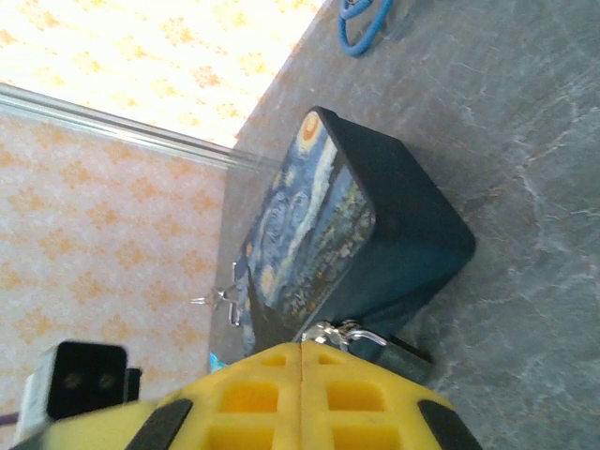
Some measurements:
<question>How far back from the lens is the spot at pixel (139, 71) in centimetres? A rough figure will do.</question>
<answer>64 cm</answer>
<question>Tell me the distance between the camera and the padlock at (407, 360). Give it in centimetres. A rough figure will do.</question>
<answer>21 cm</answer>
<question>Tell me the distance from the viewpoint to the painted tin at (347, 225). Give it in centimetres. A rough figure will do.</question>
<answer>19 cm</answer>
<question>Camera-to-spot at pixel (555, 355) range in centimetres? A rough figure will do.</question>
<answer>16 cm</answer>
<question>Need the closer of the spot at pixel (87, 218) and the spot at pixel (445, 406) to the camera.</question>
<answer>the spot at pixel (445, 406)</answer>
